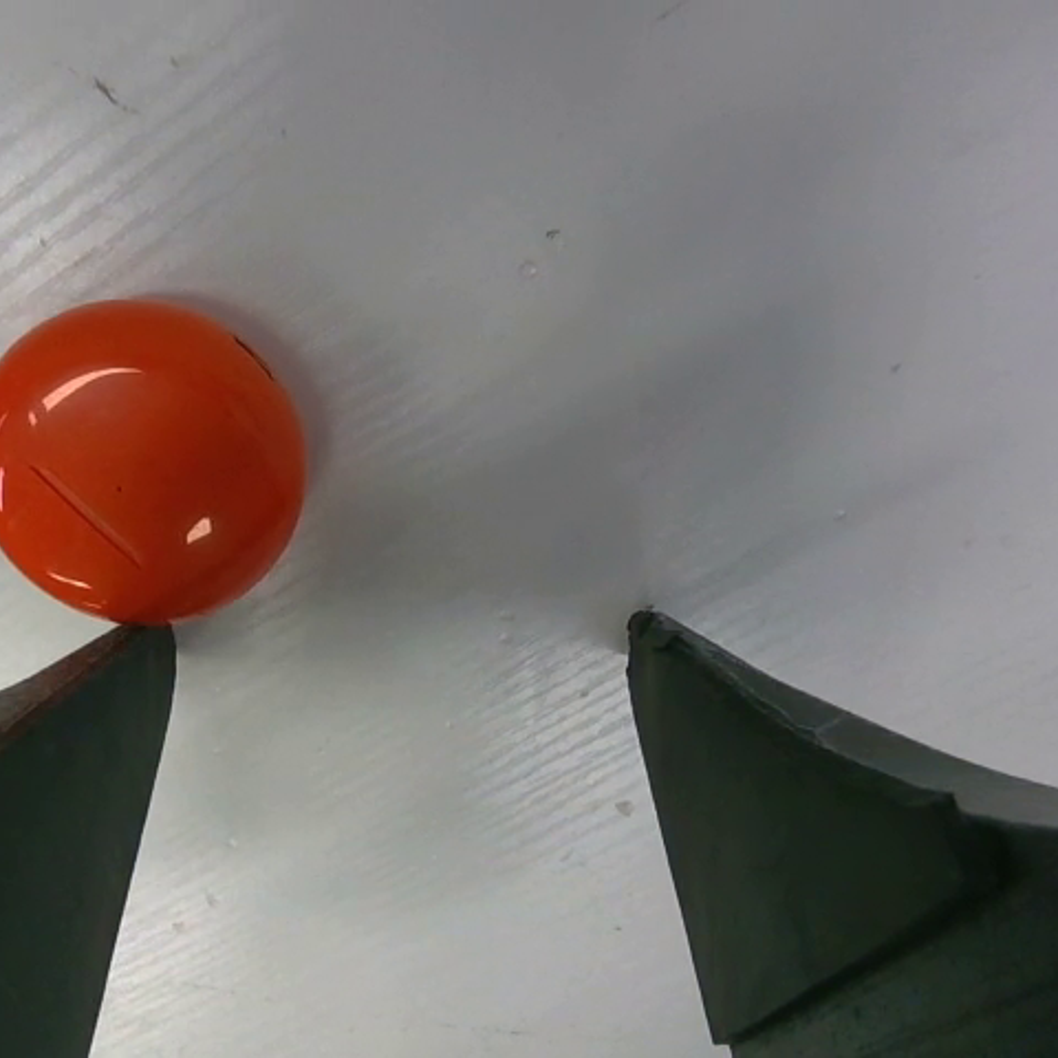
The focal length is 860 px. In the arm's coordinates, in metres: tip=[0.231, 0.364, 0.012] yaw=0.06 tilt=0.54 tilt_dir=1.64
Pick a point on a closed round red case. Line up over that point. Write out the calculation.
Closed round red case: pixel (137, 459)
Spot straight below the gripper: (399, 627)
Offset right in the image ≈ -0.037 m
Offset up in the image ≈ 0.035 m
Image right, in the arm's axes = (cos(yaw), sin(yaw)) = (cos(0.06), sin(0.06)) = (0.998, 0.060)
Image up, in the arm's axes = (-sin(yaw), cos(yaw)) = (-0.060, 0.998)
Move = offset right * image right + offset up * image up = -0.037 * (0.998, 0.060) + 0.035 * (-0.060, 0.998) = (-0.039, 0.033) m
Target = tip + move = (0.231, 0.364) + (-0.039, 0.033) = (0.192, 0.397) m
Length of the move = sqrt((-0.039)^2 + 0.033^2) = 0.051 m
Lined up before moving (within 0.02 m)? 0.051 >= 0.02, so no
